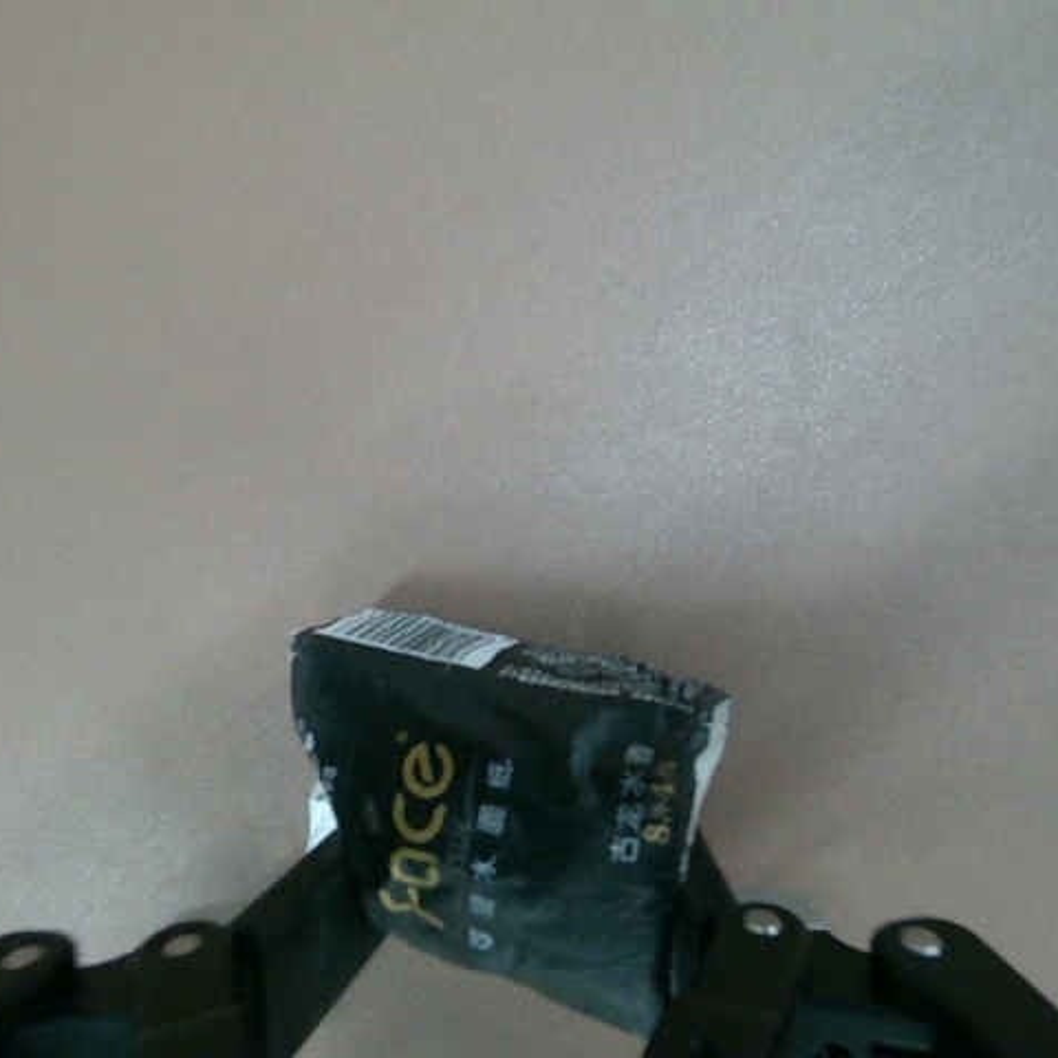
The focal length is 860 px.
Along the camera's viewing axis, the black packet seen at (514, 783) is 11.4 centimetres out.
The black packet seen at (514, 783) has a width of 5.4 centimetres.
